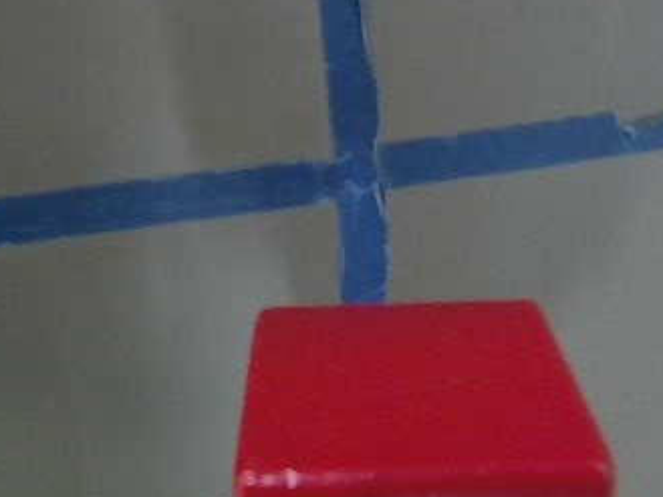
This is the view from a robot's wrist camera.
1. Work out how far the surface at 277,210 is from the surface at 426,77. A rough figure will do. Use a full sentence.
The Euclidean distance from the surface at 277,210 to the surface at 426,77 measures 4 centimeters.
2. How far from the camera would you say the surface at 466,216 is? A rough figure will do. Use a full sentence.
Looking through the camera, the surface at 466,216 is about 19 centimeters away.
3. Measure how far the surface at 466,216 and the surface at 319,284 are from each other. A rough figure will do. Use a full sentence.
The surface at 466,216 and the surface at 319,284 sit about 3 centimeters from each other.
